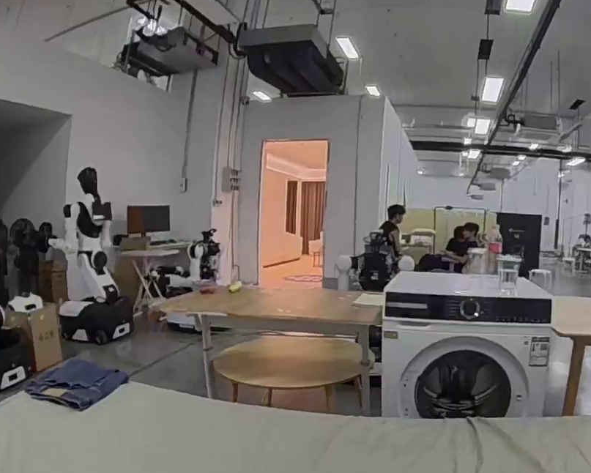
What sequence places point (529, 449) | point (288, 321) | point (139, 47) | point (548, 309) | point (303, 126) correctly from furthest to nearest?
point (303, 126)
point (139, 47)
point (288, 321)
point (548, 309)
point (529, 449)

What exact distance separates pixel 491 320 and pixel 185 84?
6.403m

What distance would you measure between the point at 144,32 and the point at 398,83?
5.317 metres

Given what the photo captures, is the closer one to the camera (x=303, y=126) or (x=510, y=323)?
(x=510, y=323)

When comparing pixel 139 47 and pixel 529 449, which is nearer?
pixel 529 449

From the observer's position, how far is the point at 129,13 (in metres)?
5.555

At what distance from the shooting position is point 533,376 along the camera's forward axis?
46.58 inches

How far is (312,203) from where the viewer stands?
7296 mm

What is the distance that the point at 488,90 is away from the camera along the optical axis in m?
6.391

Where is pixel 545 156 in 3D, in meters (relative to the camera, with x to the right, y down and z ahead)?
(4.537, -1.649, 6.723)

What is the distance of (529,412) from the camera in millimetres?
1190

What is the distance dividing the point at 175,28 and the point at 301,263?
14.149ft

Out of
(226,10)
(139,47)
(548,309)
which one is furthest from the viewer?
(139,47)

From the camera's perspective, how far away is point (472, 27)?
6.981 m

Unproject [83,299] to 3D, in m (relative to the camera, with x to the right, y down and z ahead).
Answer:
(-2.103, 0.514, 3.810)

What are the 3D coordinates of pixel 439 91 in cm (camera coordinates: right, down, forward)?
(280.1, -312.1, 809.8)

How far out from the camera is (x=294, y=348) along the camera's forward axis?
212.7 cm

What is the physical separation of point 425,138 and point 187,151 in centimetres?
457.3

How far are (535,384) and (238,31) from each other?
6004mm

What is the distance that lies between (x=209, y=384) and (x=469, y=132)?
753.1 cm

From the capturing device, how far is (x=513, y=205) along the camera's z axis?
697.8 cm

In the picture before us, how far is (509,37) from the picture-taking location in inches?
277.71

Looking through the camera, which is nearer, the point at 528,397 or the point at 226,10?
the point at 528,397
